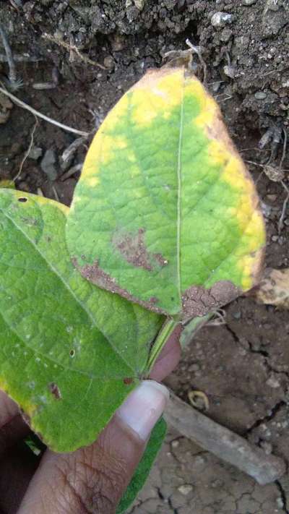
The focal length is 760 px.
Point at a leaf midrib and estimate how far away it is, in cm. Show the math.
Position in the image: (178, 194)
Endpoints: (180, 309), (183, 76)
Size in the image = sqrt((183 - 180)**2 + (309 - 76)**2) = 233 px
True size ~ 6.7 cm
Distance from the camera = focal length * true size / size in the image = 760 * 6.7 / 233 = 21.9 cm
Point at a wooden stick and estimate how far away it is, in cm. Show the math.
Position in the image: (222, 442)
Endpoints: (166, 408), (280, 476)
Size in the image = sqrt((280 - 166)**2 + (476 - 408)**2) = 133 px
True size ~ 6.2 cm
Distance from the camera = focal length * true size / size in the image = 760 * 6.2 / 133 = 35.4 cm
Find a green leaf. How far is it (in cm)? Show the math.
Position in the image: (166, 202)
Endpoints: (151, 72), (181, 317)
Size in the image = sqrt((181 - 151)**2 + (317 - 72)**2) = 247 px
True size ~ 7.0 cm
Distance from the camera = focal length * true size / size in the image = 760 * 7.0 / 247 = 21.5 cm
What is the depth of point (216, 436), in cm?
35.0
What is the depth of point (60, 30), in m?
0.303
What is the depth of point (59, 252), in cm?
22.6
